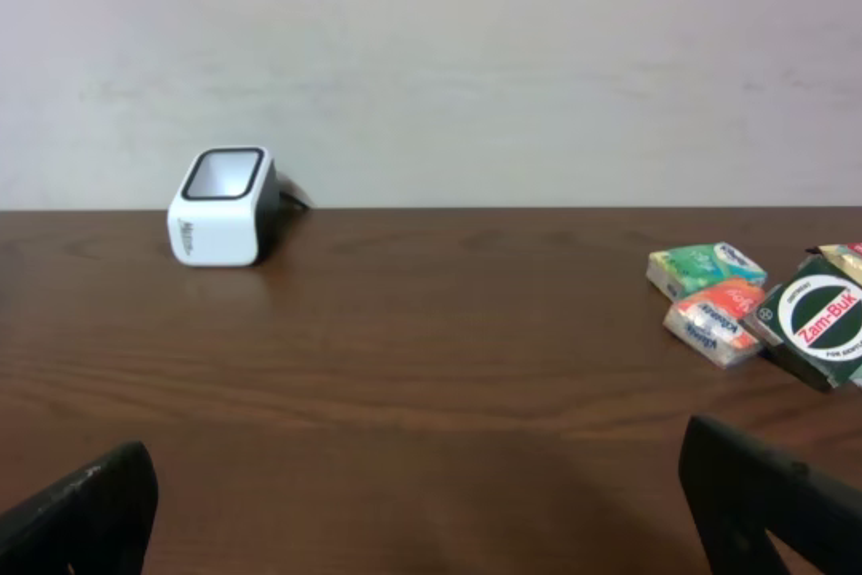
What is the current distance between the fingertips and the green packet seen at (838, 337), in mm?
The fingertips are 355mm from the green packet seen at (838, 337).
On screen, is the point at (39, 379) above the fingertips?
Yes.
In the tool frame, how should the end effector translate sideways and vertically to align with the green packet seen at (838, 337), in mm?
The sideways and vertical offset from the gripper's axis to the green packet seen at (838, 337) is 272mm to the right and 92mm down.
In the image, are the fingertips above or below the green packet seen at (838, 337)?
In the image, the fingertips are below the green packet seen at (838, 337).
